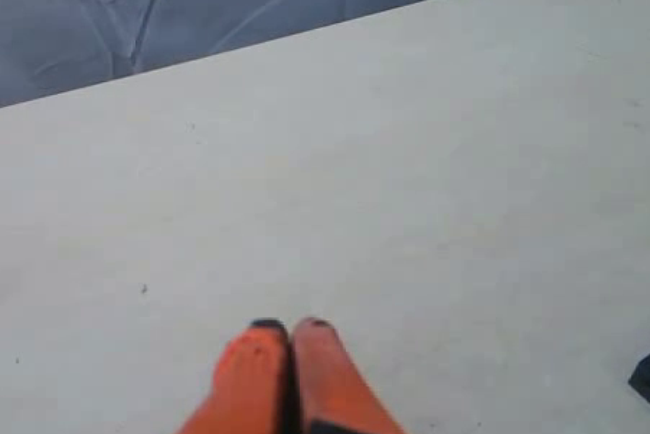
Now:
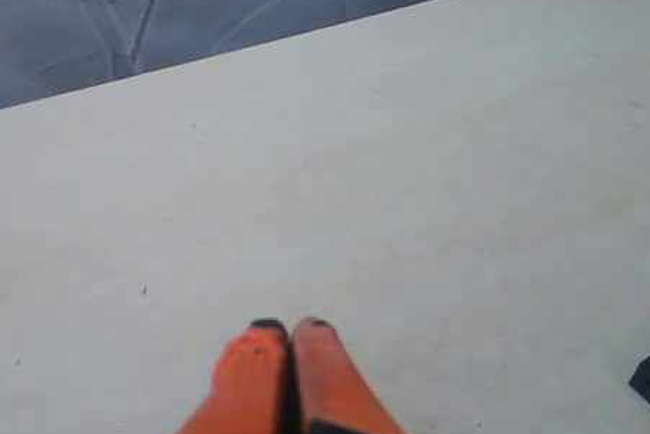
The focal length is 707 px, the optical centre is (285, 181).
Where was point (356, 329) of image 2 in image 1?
[355, 328]
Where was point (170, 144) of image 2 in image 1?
[170, 144]
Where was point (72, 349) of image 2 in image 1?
[71, 349]
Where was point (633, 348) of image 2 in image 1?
[632, 347]
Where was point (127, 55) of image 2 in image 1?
[127, 56]
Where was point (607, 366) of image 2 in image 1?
[606, 366]
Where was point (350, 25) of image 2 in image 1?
[350, 24]
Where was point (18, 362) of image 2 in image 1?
[16, 361]
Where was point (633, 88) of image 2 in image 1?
[633, 87]
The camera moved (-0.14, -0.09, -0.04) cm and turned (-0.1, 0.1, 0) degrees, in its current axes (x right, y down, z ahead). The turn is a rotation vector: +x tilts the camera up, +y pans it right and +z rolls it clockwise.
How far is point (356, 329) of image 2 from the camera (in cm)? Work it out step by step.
Same point in image 1: (355, 328)
Lens distortion: small
Corrected for the turn = (355, 328) rotated by (0.1, -0.1, 0) degrees = (354, 327)
Parallax in x = 354 - 356 = -2 px, too small to triangulate
Depth by eye: about 43.7 cm
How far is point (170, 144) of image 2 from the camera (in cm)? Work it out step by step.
Same point in image 1: (170, 144)
Lens distortion: small
Corrected for the turn = (170, 144) rotated by (0.1, -0.1, 0) degrees = (169, 143)
Parallax in x = 169 - 170 = -1 px, too small to triangulate
Depth by eye: about 56.6 cm
